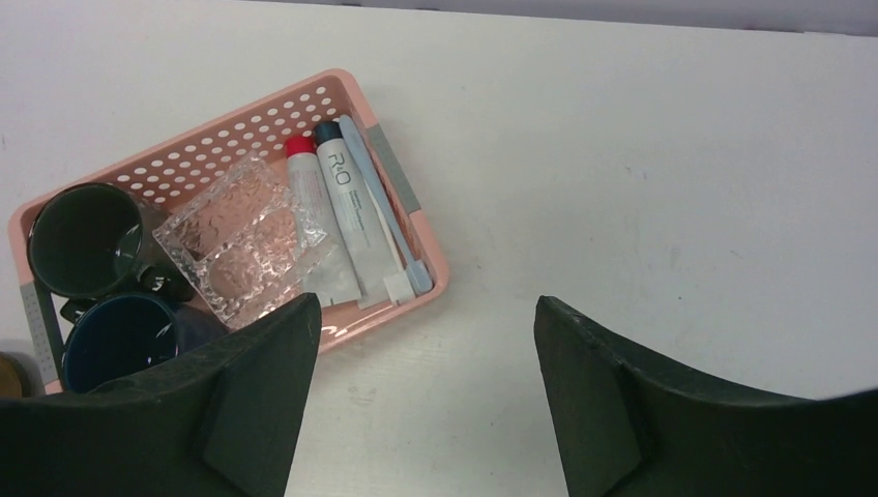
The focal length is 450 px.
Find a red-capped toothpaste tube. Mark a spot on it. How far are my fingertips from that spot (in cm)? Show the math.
Where the fingertips would meet: at (426, 303), depth ~ 14.9 cm
Red-capped toothpaste tube: at (312, 223), depth ~ 34.3 cm
Forward = object depth - fingertip depth = 34.3 - 14.9 = 19.4 cm
Right of the fingertips ~ -9.1 cm
Down from the fingertips ~ -3.7 cm
Distance = sqrt(forward**2 + right**2 + down**2) = sqrt(19.4**2 + (-9.1)**2 + (-3.7)**2) = 21.7 cm
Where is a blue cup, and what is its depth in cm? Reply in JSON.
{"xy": [124, 335], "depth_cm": 35.2}
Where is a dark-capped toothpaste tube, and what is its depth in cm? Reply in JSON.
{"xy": [347, 207], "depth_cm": 40.2}
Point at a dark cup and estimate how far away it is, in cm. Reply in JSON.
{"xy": [83, 238], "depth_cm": 36.2}
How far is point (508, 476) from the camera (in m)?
0.368
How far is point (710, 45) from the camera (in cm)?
46.3
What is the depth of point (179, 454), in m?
0.066
